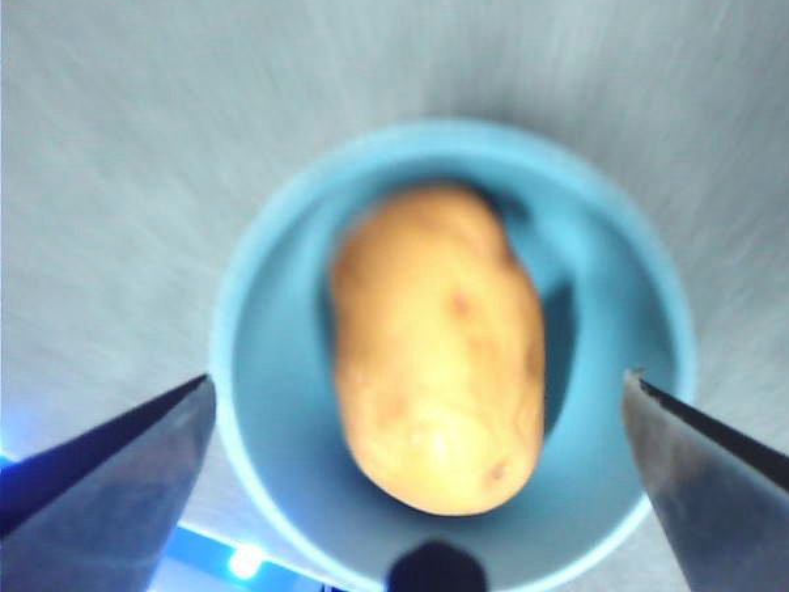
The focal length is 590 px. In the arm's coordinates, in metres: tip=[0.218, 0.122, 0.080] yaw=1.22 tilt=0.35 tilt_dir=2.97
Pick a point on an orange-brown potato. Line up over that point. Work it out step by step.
Orange-brown potato: at (440, 345)
Going straight down, the gripper lands at: (431, 380)
Offset right in the picture ≈ 0.001 m
Offset up in the picture ≈ 0.009 m
Picture right, in the arm's axes = (cos(yaw), sin(yaw)) = (cos(1.22), sin(1.22)) = (0.344, 0.939)
Picture up, in the arm's axes = (-sin(yaw), cos(yaw)) = (-0.939, 0.344)
Move = offset right × picture right + offset up × picture up = 0.001 × (0.344, 0.939) + 0.009 × (-0.939, 0.344) = (-0.008, 0.004) m
Goal = tip + move = (0.218, 0.122) + (-0.008, 0.004) = (0.210, 0.126) m
Distance to move = √((-0.008)² + 0.004²) = 0.009 m
Lined up to begin with (within 0.02 m)? 0.009 < 0.02, so yes
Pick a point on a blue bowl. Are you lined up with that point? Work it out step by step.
Blue bowl: at (268, 304)
Going straight down, the gripper lands at: (431, 380)
Offset right in the picture ≈ -0.049 m
Offset up in the picture ≈ 0.016 m
Picture right, in the arm's axes = (cos(yaw), sin(yaw)) = (cos(1.22), sin(1.22)) = (0.344, 0.939)
Picture up, in the arm's axes = (-sin(yaw), cos(yaw)) = (-0.939, 0.344)
Move = offset right × picture right + offset up × picture up = -0.049 × (0.344, 0.939) + 0.016 × (-0.939, 0.344) = (-0.032, -0.041) m
Goal = tip + move = (0.218, 0.122) + (-0.032, -0.041) = (0.186, 0.081) m
Distance to move = √((-0.032)² + (-0.041)²) = 0.052 m
Lined up (within 0.02 m)? 0.052 ≥ 0.02, so no
